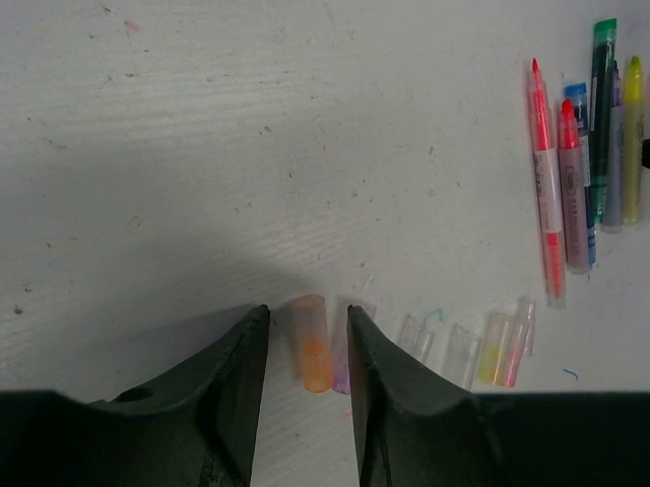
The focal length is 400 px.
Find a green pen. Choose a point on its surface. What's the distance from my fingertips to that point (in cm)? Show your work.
Where the fingertips would meet: at (309, 312), depth ≈ 14.8 cm
Green pen: at (603, 29), depth ≈ 21.4 cm
Forward = object depth - fingertip depth = 21.4 - 14.8 = 6.6 cm
Right of the fingertips ≈ 15.7 cm
Down from the fingertips ≈ -14.3 cm
Distance = √(forward² + right² + down²) = √(6.6² + 15.7² + (-14.3)²) = 22.2 cm
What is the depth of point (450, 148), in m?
0.182
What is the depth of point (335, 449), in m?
0.182
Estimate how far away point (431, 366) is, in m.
0.203
